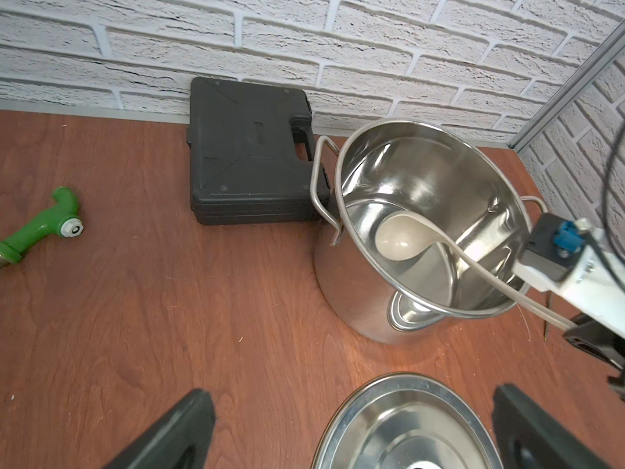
need to line the fingers up with the pot at pixel (403, 167), which way, left or right?
A: right
B: left
-> A
How far away along the pointing direction is the pot at pixel (403, 167) from the gripper fingertips?
A: 809mm
B: 383mm
C: 181mm
-> B
